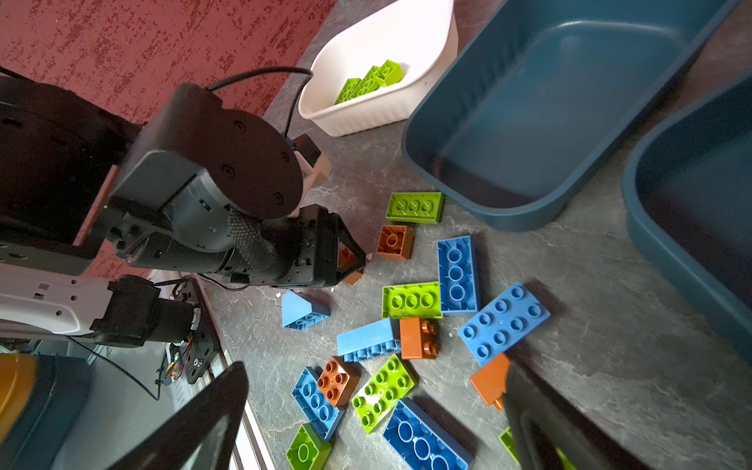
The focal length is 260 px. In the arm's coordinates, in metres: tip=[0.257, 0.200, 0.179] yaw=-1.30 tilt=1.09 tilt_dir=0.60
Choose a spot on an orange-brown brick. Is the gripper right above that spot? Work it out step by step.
Orange-brown brick: at (489, 379)
Where the gripper would land: (475, 385)
Offset right in the image ≈ 0.017 m
Offset up in the image ≈ 0.002 m
Image right, in the arm's axes = (cos(yaw), sin(yaw)) = (cos(-1.30), sin(-1.30)) = (0.267, -0.964)
Image up, in the arm's axes = (-sin(yaw), cos(yaw)) = (0.964, 0.267)
Move = offset right × image right + offset up × image up = 0.017 × (0.267, -0.964) + 0.002 × (0.964, 0.267) = (0.006, -0.016) m
New position = tip + move = (0.257, 0.200) + (0.006, -0.016) = (0.263, 0.184) m
Length of the move = √(0.006² + (-0.016)²) = 0.017 m
Lined up (within 0.02 m)? 0.017 < 0.02, so yes
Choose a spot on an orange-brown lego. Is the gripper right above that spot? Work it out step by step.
Orange-brown lego: at (338, 380)
Where the gripper would land: (475, 385)
Offset right in the image ≈ -0.126 m
Offset up in the image ≈ 0.005 m
Image right, in the arm's axes = (cos(yaw), sin(yaw)) = (cos(-1.30), sin(-1.30)) = (0.267, -0.964)
Image up, in the arm's axes = (-sin(yaw), cos(yaw)) = (0.964, 0.267)
Move = offset right × image right + offset up × image up = -0.126 × (0.267, -0.964) + 0.005 × (0.964, 0.267) = (-0.029, 0.123) m
New position = tip + move = (0.257, 0.200) + (-0.029, 0.123) = (0.228, 0.323) m
Length of the move = √((-0.029)² + 0.123²) = 0.126 m
Lined up (within 0.02 m)? 0.126 ≥ 0.02, so no
